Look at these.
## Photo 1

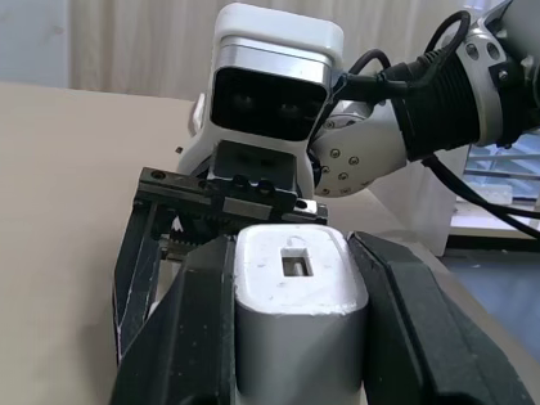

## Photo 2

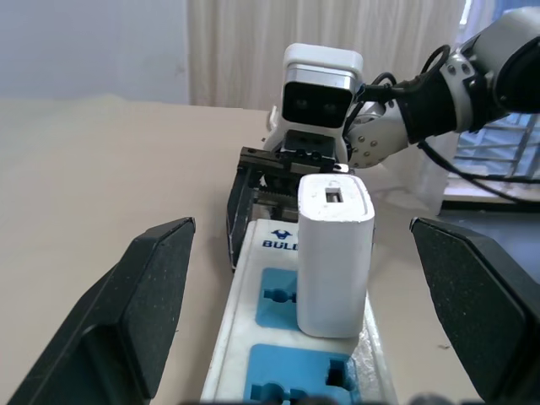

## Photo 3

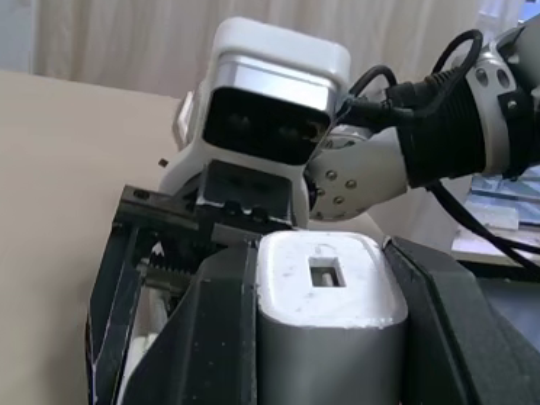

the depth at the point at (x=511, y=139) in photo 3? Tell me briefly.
About 28.8 centimeters.
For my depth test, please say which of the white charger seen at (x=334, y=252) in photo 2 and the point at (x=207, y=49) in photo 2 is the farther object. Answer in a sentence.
The point at (x=207, y=49) in photo 2 is farther.
